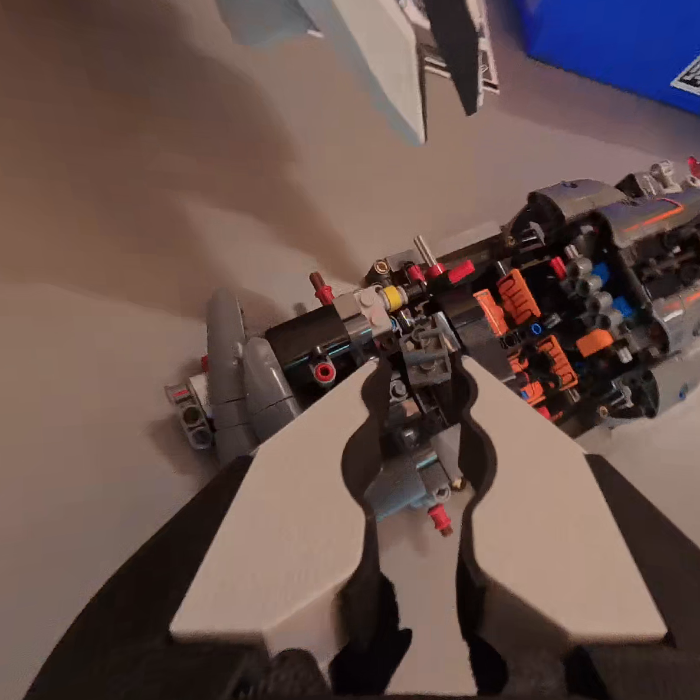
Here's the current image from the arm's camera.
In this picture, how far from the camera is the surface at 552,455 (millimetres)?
87 millimetres.
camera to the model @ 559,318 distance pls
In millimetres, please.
196 millimetres.
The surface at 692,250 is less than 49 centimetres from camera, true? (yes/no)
Yes.
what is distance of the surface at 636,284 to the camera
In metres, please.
0.179 metres.
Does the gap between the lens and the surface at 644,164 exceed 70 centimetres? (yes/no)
No.
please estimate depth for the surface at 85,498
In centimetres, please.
16.5 centimetres.
